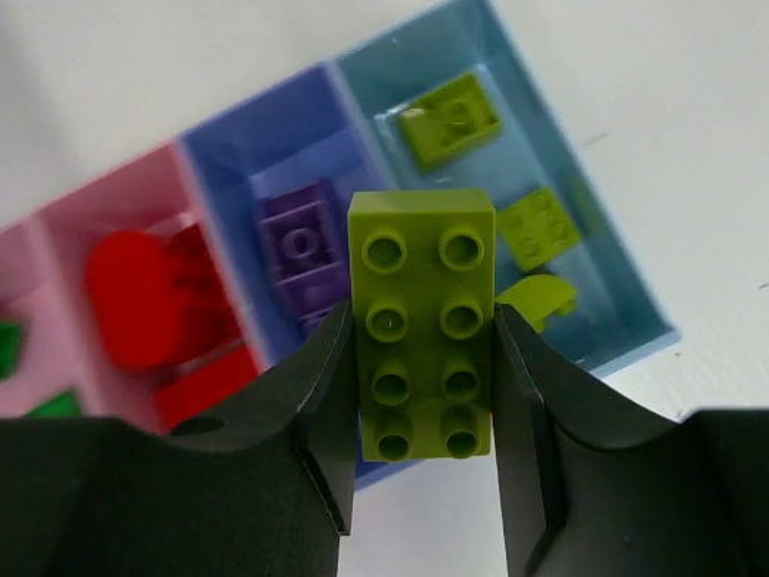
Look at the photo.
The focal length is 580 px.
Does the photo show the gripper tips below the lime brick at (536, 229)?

yes

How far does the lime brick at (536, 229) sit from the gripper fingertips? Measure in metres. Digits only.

0.140

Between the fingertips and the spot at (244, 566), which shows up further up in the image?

the fingertips

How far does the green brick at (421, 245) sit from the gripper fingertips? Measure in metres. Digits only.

0.030

